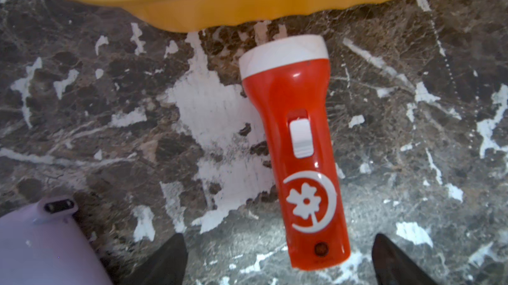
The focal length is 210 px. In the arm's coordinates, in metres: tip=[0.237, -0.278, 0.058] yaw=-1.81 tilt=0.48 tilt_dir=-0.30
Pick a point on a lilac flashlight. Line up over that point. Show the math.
Lilac flashlight: pixel (41, 263)
Where the gripper would land: (277, 204)
Gap right in the picture: about -0.126 m
Gap up in the picture: about -0.018 m
Picture right, in the arm's axes = (cos(yaw), sin(yaw)) = (cos(-1.81), sin(-1.81)) = (-0.237, -0.972)
Picture up, in the arm's axes = (-sin(yaw), cos(yaw)) = (0.972, -0.237)
Move = gap right * picture right + gap up * picture up = -0.126 * (-0.237, -0.972) + (-0.018) * (0.972, -0.237) = (0.012, 0.127) m
New position = tip + move = (0.237, -0.278) + (0.012, 0.127) = (0.249, -0.151) m
Length of the move = sqrt(0.012^2 + 0.127^2) = 0.128 m
Already lined up (within 0.02 m)? 0.128 >= 0.02, so no
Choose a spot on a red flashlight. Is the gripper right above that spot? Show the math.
Red flashlight: pixel (293, 148)
Where the gripper would land: (277, 204)
Gap right in the picture: about 0.007 m
Gap up in the picture: about 0.040 m
Picture right, in the arm's axes = (cos(yaw), sin(yaw)) = (cos(-1.81), sin(-1.81)) = (-0.237, -0.972)
Picture up, in the arm's axes = (-sin(yaw), cos(yaw)) = (0.972, -0.237)
Move = gap right * picture right + gap up * picture up = 0.007 * (-0.237, -0.972) + 0.040 * (0.972, -0.237) = (0.037, -0.016) m
New position = tip + move = (0.237, -0.278) + (0.037, -0.016) = (0.274, -0.294) m
Length of the move = sqrt(0.037^2 + (-0.016)^2) = 0.040 m
Lined up (within 0.02 m)? 0.040 >= 0.02, so no
